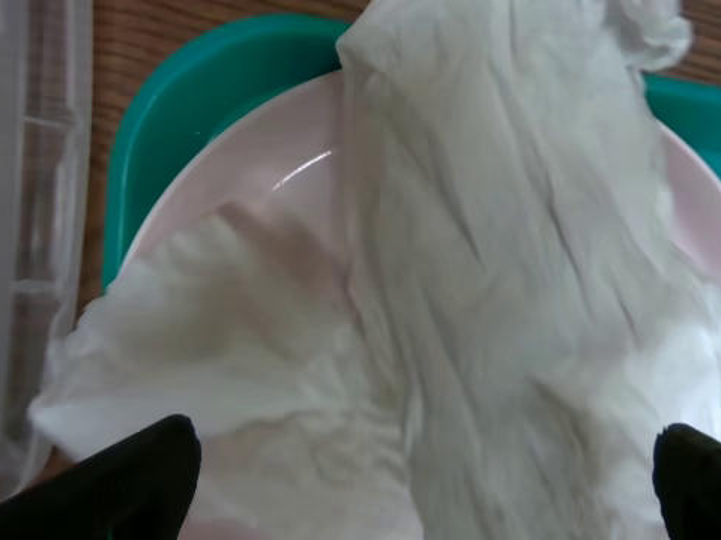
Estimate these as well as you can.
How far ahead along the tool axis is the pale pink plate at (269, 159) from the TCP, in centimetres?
around 5.8 cm
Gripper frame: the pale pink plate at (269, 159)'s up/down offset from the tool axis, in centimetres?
up by 4.2 cm
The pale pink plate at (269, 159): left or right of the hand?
left
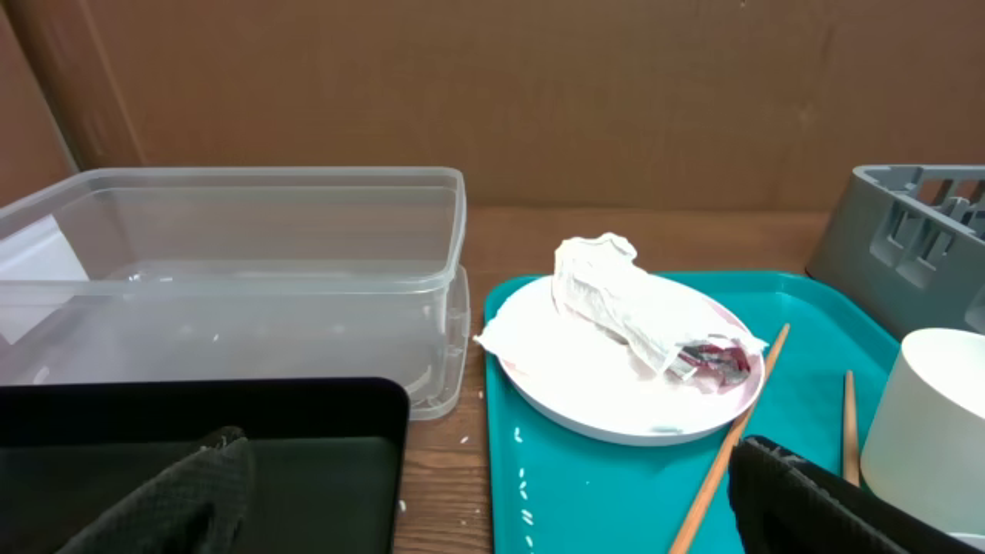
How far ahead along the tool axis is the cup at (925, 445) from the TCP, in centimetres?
around 10.3 cm
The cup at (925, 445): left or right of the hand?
right
